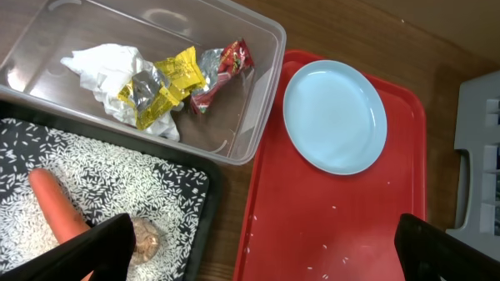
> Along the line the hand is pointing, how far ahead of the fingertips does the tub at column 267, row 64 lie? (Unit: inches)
About 11.3 in.
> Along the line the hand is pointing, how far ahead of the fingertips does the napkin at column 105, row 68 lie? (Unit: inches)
About 9.6 in.
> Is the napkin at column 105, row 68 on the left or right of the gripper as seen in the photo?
From what I can see, left.
